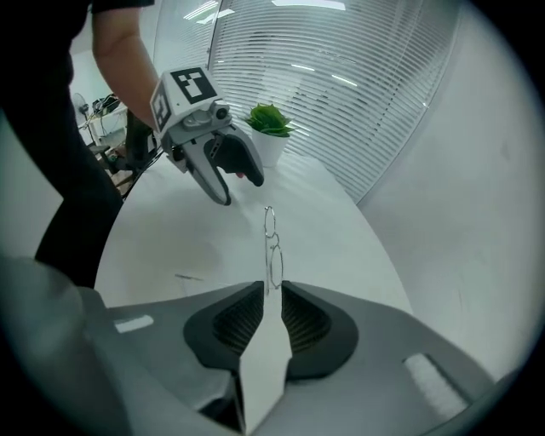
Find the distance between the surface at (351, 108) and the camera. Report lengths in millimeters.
364
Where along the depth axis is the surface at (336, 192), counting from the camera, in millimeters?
387
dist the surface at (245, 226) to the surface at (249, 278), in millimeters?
92
